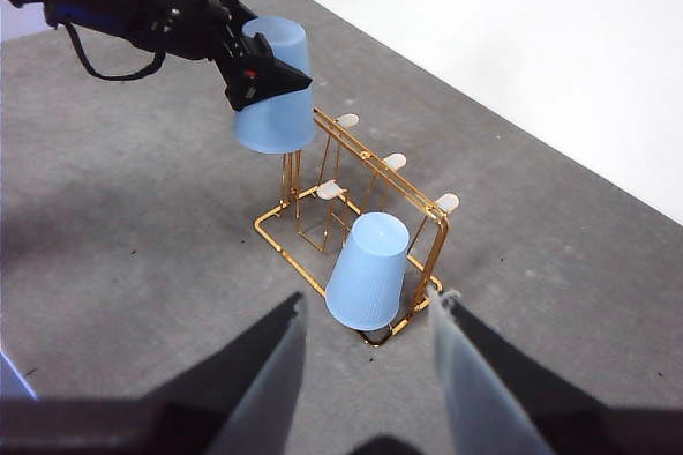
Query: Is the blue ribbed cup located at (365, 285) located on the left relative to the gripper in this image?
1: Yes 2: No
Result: 1: Yes
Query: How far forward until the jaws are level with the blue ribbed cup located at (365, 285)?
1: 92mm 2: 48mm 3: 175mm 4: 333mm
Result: 4: 333mm
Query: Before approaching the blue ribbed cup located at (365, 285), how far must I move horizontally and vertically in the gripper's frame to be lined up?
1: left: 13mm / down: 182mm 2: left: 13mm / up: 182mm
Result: 1: left: 13mm / down: 182mm
